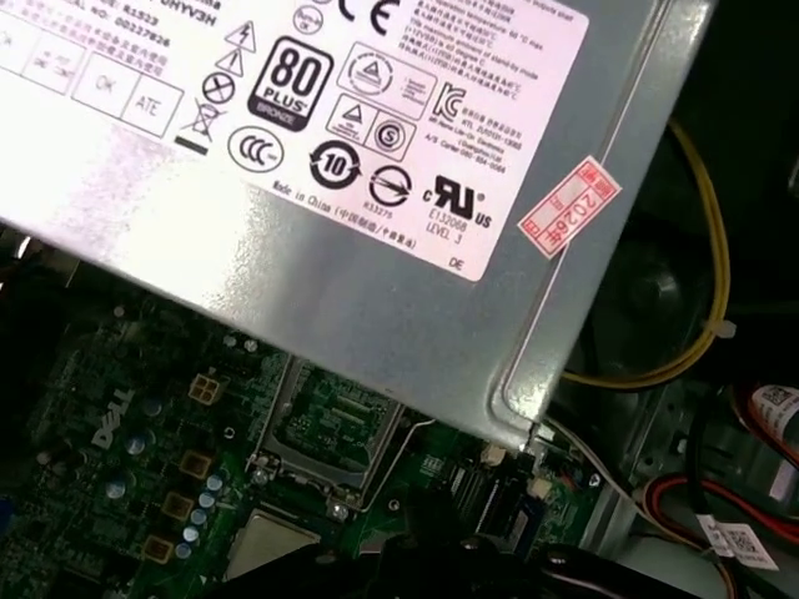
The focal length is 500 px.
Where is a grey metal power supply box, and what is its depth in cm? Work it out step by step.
Location: (375, 273)
Edge pixels: (10, 224), (623, 224)
Apparent span = 623 − 10 = 613 px
Real span ≈ 8.5 cm
Distance = focal length × real span / apparent span = 500 × 8.5 / 613 = 6.9 cm
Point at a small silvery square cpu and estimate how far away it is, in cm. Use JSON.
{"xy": [266, 548], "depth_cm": 19.9}
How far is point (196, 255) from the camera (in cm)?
6.7
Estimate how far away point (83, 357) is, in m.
0.203
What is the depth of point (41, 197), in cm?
6.6
